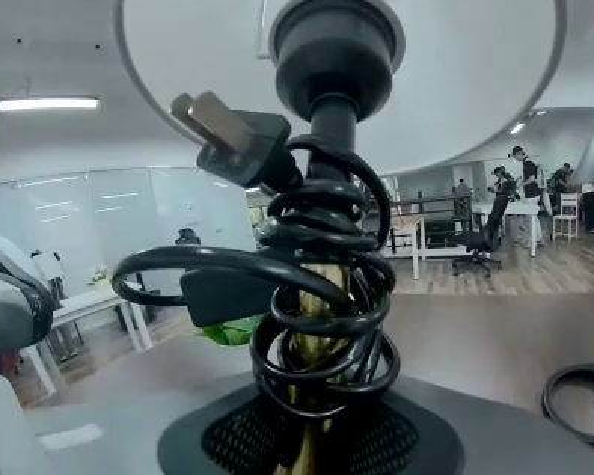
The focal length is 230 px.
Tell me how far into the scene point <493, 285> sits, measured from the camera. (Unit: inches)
The depth is 70.1 inches.
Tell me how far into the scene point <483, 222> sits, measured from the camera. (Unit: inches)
The depth is 97.3 inches.
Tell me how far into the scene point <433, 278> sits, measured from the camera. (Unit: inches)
The depth is 92.7 inches.
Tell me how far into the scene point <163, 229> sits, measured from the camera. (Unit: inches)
The depth is 156.3 inches.
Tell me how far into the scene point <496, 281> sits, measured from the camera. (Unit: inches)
The depth is 72.9 inches.
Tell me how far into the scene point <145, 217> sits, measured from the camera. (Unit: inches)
The depth is 149.8 inches.
